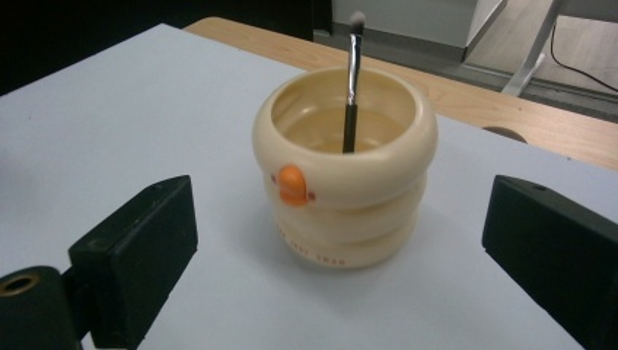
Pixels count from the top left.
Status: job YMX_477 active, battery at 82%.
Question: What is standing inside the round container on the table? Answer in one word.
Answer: Brush

Question: Please tell me the depth of the point at (405, 323) as seen from the camera. Reply in plain English.
Answer: The distance between the lens and the point at (405, 323) is 18.6 cm.

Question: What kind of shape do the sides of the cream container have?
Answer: The sides have rounded, bulging rings stacked on top of each other.

Question: Compute the norm of the vector from the small orange knob at pixel (292, 184) to the point at (550, 79). Reply in plain English.
Answer: The 3D distance between the small orange knob at pixel (292, 184) and the point at (550, 79) comes to 173.6 cm.

Question: Of the point at (602, 320) and the small orange knob at pixel (292, 184), which one is farther from the camera? Reply in plain English.
Answer: Ranking the small orange knob at pixel (292, 184) and the point at (602, 320) by depth, the farther comes out as the small orange knob at pixel (292, 184).

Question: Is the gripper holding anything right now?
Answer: No, its dark jaws are open and not holding anything.

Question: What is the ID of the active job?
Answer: YMX_477

Question: Between the point at (251, 152) and the point at (550, 79), how much farther out is the latter? Reply in plain English.
Answer: Depth-wise, the point at (550, 79) exceeds the point at (251, 152) by 112.1 cm.

